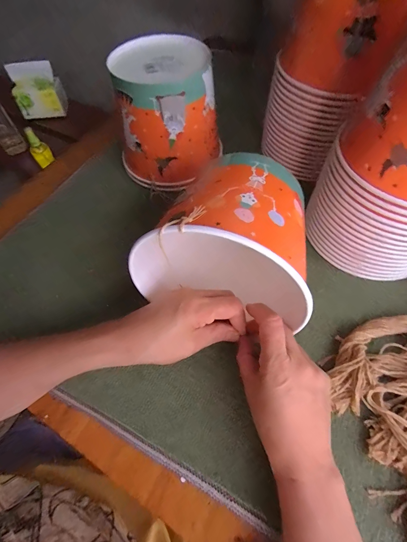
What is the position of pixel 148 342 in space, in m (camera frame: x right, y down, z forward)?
(-0.049, 0.063, 0.244)

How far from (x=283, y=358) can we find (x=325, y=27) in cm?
34.9

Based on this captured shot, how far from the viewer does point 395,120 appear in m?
0.225

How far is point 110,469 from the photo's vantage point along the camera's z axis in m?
0.266

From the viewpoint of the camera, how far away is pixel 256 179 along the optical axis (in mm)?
246

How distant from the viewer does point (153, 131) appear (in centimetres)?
36.6

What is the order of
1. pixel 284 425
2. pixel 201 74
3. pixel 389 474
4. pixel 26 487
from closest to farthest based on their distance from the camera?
1. pixel 284 425
2. pixel 389 474
3. pixel 26 487
4. pixel 201 74

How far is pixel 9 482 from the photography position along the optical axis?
11.07 inches

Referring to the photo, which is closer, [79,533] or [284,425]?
[284,425]

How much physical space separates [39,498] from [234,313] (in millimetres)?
267

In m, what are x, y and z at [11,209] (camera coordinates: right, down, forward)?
(-0.291, -0.093, 0.421)

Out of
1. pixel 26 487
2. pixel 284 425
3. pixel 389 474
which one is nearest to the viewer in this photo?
pixel 284 425

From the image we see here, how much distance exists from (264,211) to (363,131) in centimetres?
13.2

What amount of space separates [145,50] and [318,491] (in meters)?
0.499

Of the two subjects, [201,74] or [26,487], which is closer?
[26,487]

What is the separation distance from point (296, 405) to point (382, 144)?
9.14 inches

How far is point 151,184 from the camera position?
42.6 cm

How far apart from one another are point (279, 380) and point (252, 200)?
0.147 meters

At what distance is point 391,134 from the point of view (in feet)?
0.758

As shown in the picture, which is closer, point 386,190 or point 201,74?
point 386,190

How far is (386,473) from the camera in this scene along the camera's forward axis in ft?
0.806

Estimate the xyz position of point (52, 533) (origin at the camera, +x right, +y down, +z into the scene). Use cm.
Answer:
(-13.5, 23.6, 24.9)

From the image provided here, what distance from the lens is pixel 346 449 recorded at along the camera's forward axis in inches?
10.20
